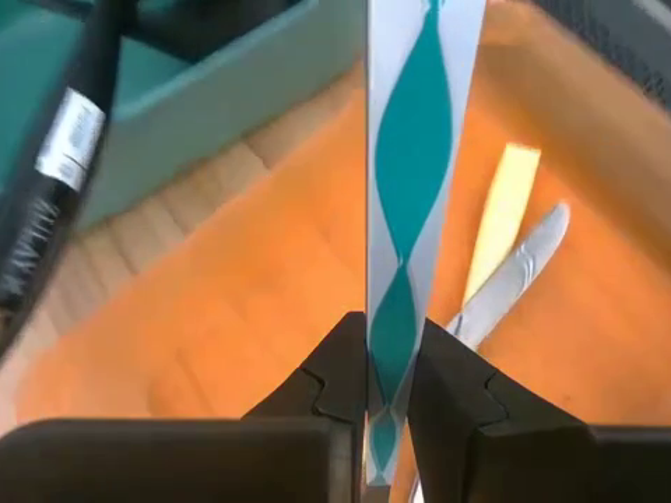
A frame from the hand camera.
Give the depth of the orange tray at (256, 322) relative to the camera. (Unit: mm)
229 mm.

What distance separates the thin teal-and-white knife at (407, 210) from the camera in mm?
68 mm.

How far back from the lens is pixel (565, 330) in mm?
210 mm.

the depth at pixel (176, 391) in mm?
226 mm.

Along the viewing direction, how far away is pixel (48, 158) in mm?
147 mm.

